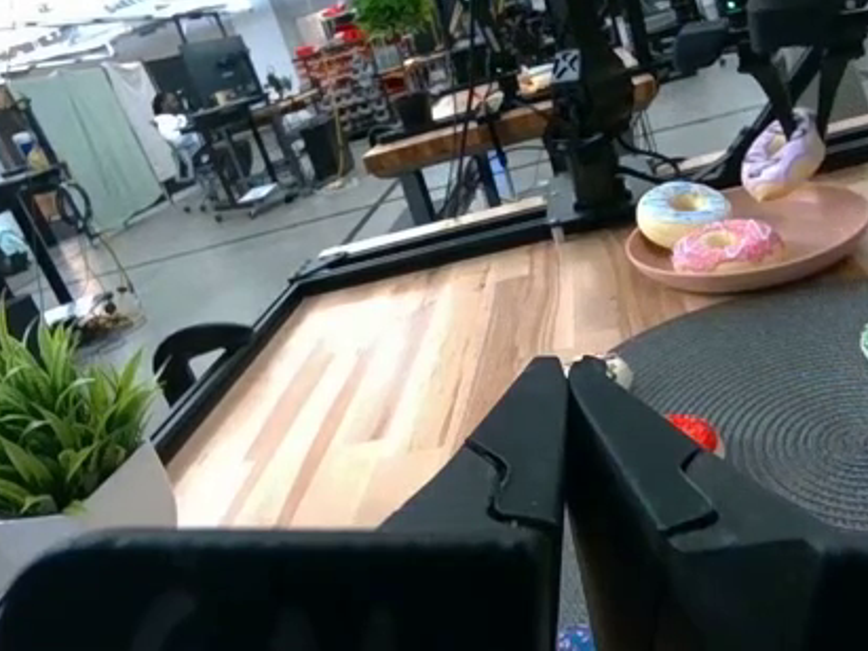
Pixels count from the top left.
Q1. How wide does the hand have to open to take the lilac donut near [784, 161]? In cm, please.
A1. 7.1 centimetres

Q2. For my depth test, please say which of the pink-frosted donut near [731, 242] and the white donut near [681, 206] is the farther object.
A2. The white donut

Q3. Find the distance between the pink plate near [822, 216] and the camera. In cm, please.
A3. 56.3 centimetres

